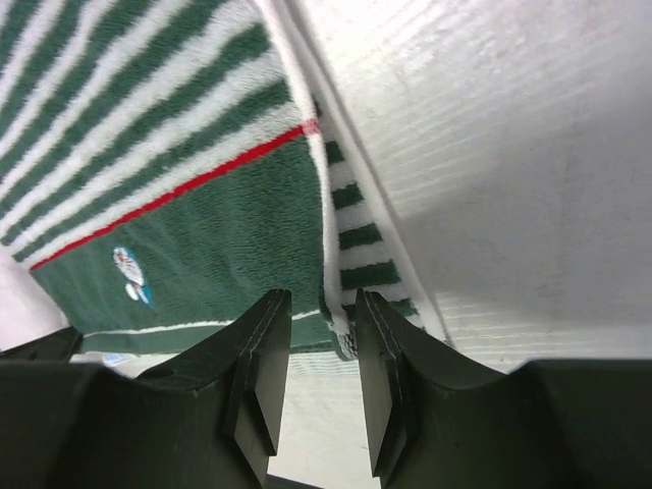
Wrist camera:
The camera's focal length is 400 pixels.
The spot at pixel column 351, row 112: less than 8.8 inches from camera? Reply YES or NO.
YES.

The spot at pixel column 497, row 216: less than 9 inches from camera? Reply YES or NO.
YES.

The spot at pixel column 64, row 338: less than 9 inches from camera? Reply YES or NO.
NO.

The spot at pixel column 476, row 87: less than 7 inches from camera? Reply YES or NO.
YES.

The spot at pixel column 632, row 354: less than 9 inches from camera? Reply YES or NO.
YES.

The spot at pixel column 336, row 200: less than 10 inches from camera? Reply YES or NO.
YES.

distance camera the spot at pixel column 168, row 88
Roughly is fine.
~6 inches.

